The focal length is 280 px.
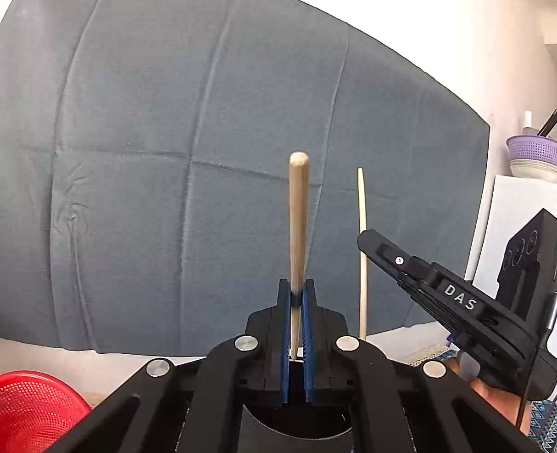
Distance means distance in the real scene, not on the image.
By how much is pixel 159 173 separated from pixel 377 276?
450 mm

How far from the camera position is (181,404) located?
0.065 meters

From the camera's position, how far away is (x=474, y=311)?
114 mm

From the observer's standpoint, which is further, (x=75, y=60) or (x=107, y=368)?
(x=107, y=368)

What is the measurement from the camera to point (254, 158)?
39.7 centimetres

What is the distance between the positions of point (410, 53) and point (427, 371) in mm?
626

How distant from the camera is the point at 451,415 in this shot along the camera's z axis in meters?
0.045

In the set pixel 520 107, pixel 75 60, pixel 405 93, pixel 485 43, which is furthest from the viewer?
pixel 520 107

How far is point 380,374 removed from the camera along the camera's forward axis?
0.064 metres

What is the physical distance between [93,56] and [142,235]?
0.854ft

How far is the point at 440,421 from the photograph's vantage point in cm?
4.5

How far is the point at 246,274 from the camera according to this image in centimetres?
43.0

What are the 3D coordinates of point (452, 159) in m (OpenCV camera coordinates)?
(0.431, -0.165, 0.592)

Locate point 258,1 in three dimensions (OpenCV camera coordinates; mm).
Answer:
(-37, -348, 337)

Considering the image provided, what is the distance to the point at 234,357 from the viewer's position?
0.073 meters

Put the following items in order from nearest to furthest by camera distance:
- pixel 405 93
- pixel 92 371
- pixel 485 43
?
pixel 92 371
pixel 405 93
pixel 485 43

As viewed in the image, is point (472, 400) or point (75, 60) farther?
point (75, 60)

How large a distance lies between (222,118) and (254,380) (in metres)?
0.359

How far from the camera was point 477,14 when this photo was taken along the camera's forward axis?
21.35 inches

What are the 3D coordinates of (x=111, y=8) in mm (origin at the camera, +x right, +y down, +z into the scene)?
(-242, -301, 256)

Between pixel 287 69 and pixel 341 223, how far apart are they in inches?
10.71

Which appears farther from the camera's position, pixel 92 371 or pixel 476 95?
pixel 476 95

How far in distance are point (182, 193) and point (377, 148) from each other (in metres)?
0.348
